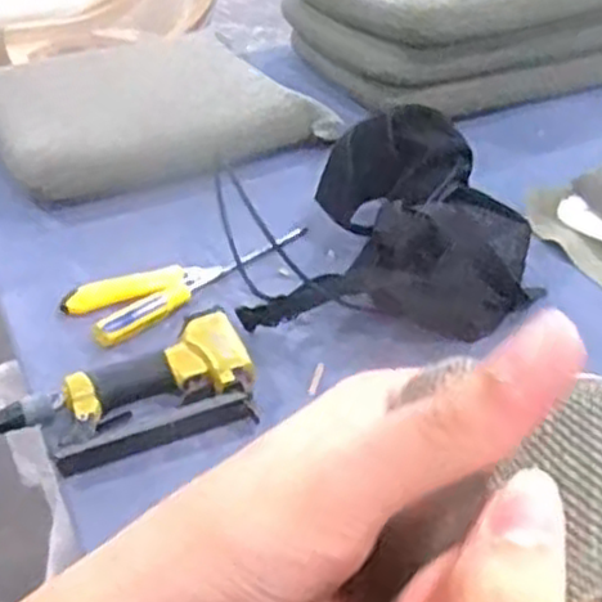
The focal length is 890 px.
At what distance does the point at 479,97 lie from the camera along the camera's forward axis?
1.377 meters

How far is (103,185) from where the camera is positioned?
3.914 feet

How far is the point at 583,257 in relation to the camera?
104.0cm

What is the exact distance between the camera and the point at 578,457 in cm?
22.4

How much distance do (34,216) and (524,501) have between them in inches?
42.22

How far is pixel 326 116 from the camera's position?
131.3 centimetres

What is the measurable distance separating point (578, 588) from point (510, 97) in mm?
1287

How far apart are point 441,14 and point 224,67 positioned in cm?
33.8

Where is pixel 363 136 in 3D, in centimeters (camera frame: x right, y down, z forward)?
(7.0, -18.6, 102.1)

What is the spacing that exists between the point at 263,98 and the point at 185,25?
4.237 ft

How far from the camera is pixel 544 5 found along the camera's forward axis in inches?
52.04

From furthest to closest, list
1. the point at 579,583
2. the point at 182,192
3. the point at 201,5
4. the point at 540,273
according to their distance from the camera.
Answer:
the point at 201,5 > the point at 182,192 > the point at 540,273 > the point at 579,583

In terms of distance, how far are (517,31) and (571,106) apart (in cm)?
13.9

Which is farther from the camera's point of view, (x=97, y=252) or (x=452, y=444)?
(x=97, y=252)

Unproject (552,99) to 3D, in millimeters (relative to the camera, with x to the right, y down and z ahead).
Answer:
(383, -308, 1388)

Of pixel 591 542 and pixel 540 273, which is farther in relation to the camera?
pixel 540 273

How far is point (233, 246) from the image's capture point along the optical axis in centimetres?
106.4

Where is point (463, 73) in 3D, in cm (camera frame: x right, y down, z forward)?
(24.0, -33.6, 133.8)

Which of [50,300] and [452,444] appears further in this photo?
[50,300]

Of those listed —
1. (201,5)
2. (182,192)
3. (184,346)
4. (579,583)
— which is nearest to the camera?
(579,583)

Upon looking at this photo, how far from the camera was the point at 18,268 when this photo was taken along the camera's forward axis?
110.5 cm

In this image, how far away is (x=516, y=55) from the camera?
4.481 feet

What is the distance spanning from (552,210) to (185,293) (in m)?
0.469
